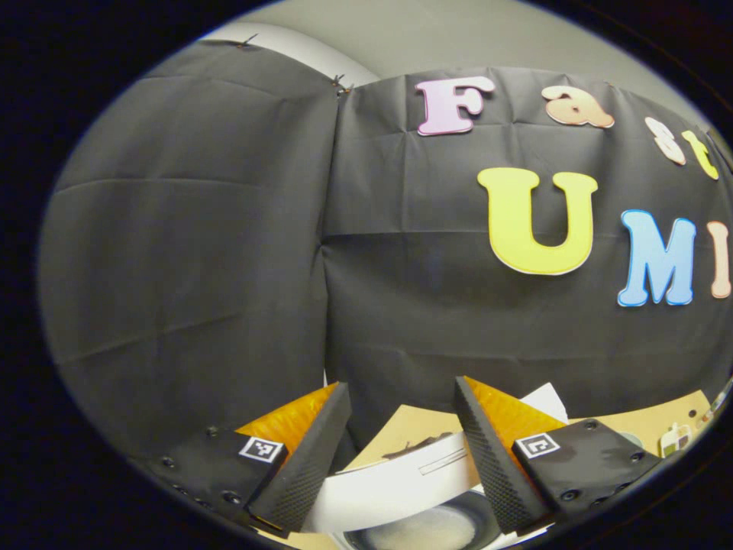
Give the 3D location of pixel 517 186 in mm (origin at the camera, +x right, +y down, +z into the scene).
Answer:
(418, -291, 553)

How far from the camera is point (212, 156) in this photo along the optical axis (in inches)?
20.23

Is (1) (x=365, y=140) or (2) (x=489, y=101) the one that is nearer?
(2) (x=489, y=101)

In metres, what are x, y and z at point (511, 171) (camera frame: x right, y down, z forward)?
(0.412, -0.350, 0.558)

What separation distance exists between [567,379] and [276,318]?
961 mm

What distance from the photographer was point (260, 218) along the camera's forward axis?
685 mm

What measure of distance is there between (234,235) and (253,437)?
67.4 centimetres

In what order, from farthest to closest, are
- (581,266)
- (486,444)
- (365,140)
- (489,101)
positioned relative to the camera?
1. (365,140)
2. (489,101)
3. (581,266)
4. (486,444)

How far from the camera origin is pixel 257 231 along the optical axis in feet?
2.23

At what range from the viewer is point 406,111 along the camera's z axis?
735 mm

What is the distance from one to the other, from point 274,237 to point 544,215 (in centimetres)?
81.0

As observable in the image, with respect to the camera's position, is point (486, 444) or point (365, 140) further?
point (365, 140)

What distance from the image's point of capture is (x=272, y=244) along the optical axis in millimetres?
725

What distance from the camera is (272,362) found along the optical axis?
72.7 cm

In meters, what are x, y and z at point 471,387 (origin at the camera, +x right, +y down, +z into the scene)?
(0.061, 0.078, 0.123)

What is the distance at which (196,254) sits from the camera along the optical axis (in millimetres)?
534

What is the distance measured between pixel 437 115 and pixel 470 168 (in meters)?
0.29

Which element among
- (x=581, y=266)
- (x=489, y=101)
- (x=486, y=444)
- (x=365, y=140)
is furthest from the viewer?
(x=365, y=140)

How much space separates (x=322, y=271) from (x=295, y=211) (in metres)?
0.27

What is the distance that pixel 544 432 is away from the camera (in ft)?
0.19

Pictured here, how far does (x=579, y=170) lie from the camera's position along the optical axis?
442 mm

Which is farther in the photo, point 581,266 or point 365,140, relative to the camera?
point 365,140

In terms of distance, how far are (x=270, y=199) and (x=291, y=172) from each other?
0.14m
